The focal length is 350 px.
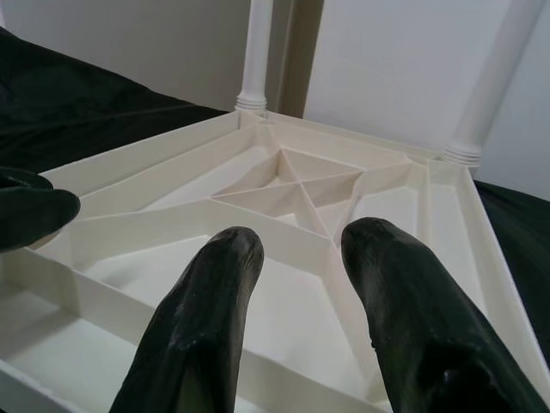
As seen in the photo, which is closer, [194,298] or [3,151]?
[194,298]

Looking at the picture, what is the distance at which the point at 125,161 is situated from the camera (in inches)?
12.67

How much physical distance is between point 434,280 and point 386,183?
1.181 ft

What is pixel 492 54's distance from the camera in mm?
426

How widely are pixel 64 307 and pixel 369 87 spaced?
472 mm

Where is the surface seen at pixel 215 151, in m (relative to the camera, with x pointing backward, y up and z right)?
(-0.409, 0.057, -0.071)

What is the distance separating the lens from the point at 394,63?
0.494m

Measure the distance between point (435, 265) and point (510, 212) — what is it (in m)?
0.397

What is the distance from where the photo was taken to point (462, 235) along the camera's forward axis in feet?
1.049

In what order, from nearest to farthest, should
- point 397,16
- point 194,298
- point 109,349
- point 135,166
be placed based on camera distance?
point 194,298 < point 109,349 < point 135,166 < point 397,16

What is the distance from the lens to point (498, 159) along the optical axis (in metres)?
0.462

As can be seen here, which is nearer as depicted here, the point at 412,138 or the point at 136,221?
the point at 136,221

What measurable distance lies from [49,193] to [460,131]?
1.524 ft

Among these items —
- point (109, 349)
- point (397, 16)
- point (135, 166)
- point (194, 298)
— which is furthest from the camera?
point (397, 16)

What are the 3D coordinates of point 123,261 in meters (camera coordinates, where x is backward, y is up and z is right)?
(-0.229, -0.040, -0.100)

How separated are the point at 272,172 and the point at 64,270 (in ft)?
0.794

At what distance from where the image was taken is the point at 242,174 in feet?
1.312

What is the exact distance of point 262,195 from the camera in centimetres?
29.9

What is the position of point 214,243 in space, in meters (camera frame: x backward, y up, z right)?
(-0.085, -0.011, -0.015)

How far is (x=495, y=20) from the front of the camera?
1.391 feet

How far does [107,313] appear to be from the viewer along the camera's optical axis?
177 millimetres

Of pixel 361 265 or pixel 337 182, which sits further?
pixel 337 182

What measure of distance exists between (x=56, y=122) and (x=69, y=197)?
38.5 cm
